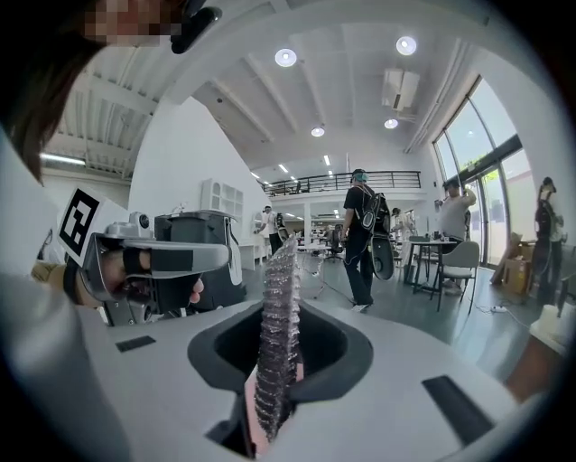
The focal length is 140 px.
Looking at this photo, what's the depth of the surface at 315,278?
That's 245.9 cm.
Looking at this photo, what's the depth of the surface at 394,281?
That's 201.7 cm.
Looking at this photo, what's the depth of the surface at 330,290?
That's 189.8 cm.
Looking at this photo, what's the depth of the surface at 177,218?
That's 107.0 cm.
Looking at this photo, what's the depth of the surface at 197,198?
That's 218.3 cm.
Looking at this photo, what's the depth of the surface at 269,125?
That's 511.6 cm.
